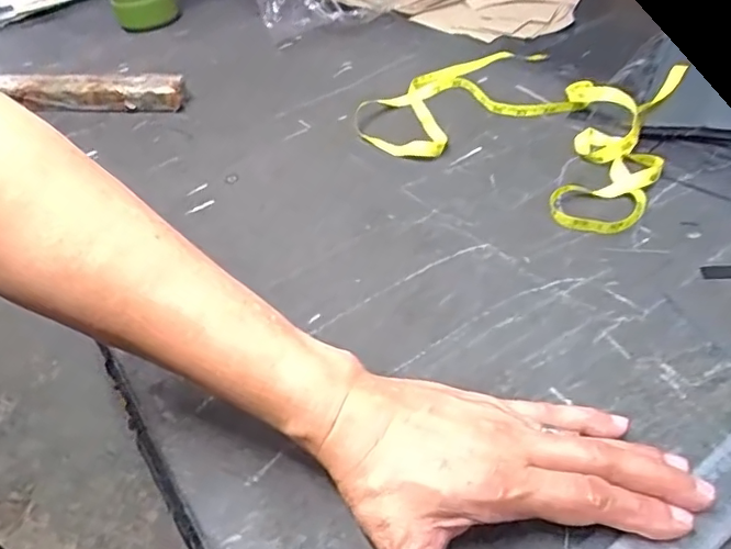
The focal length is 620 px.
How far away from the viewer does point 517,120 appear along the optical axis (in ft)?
1.955

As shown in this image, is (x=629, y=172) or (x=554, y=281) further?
(x=629, y=172)

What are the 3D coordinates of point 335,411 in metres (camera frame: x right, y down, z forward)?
(-0.015, 0.066, 0.298)

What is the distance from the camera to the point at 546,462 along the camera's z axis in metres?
0.288

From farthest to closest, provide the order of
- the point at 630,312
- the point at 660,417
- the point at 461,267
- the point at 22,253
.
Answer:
the point at 461,267 → the point at 630,312 → the point at 660,417 → the point at 22,253

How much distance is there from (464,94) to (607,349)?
13.90 inches

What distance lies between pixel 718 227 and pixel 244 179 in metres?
0.400

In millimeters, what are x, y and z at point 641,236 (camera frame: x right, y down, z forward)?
(200, -27, 448)

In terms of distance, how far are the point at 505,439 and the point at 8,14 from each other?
1.212 metres

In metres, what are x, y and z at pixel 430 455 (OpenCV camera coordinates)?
(0.031, 0.085, 0.290)

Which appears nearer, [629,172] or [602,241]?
[602,241]

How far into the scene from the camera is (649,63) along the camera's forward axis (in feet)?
2.073

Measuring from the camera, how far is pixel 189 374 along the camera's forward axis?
0.985ft

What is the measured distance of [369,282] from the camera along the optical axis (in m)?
0.453

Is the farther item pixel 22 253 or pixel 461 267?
pixel 461 267

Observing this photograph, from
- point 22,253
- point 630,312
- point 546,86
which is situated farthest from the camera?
point 546,86

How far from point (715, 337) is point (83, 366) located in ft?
5.294

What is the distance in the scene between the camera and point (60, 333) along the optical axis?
1.669 metres

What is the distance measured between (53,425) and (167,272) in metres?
1.435

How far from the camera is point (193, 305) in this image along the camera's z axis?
301 mm

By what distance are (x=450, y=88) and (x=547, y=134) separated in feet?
0.421

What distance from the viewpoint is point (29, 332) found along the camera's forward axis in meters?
1.689

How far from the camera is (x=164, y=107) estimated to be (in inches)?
28.23
